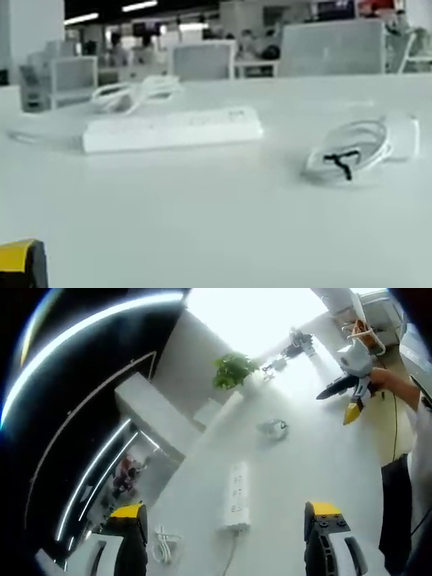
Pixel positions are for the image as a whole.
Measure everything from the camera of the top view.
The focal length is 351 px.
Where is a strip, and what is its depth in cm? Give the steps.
Position in the image: (171, 130)
Edge pixels: (82, 136), (261, 123)
Size in the image = √((261 − 82)² + (136 − 123)²) = 179 px
Real size ≈ 21.5 cm
Depth = focal length × real size ÷ size in the image = 351 × 21.5 ÷ 179 = 42.2 cm
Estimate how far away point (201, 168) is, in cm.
31.8
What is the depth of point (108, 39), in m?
5.332
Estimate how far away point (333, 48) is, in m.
1.386
